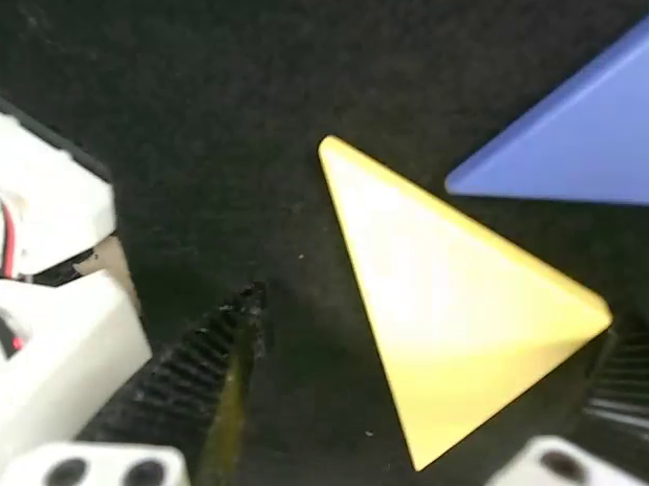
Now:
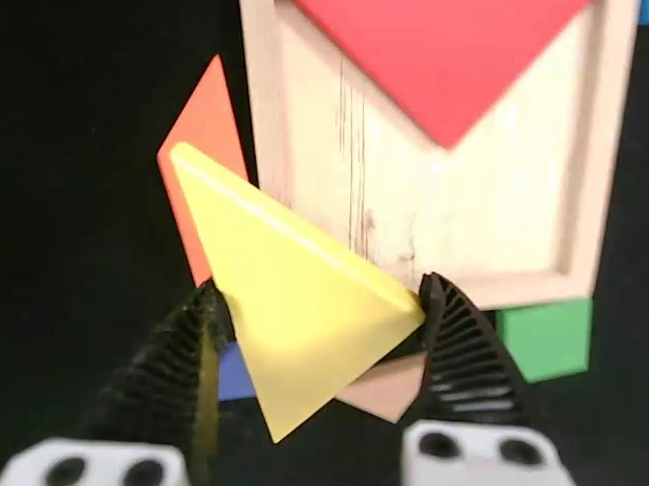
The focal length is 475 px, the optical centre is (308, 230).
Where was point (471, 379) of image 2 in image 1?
on the gripper
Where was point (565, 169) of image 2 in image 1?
out of view
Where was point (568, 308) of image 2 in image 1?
out of view
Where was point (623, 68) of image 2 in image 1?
out of view
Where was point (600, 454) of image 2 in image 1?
out of view
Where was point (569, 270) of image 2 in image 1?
out of view
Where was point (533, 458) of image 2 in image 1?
on the gripper
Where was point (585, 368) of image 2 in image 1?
out of view
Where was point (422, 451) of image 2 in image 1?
on the gripper
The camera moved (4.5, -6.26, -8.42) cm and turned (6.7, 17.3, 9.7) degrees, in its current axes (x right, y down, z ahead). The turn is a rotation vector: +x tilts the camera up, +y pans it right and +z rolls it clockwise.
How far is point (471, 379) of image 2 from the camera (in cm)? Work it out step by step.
In image 1: it moves with the camera, so can't triangulate
Estimated depth ≈ 9.0 cm
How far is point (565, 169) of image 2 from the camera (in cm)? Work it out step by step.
In image 1: out of view, so can't triangulate
Estimated depth ≈ 17.0 cm
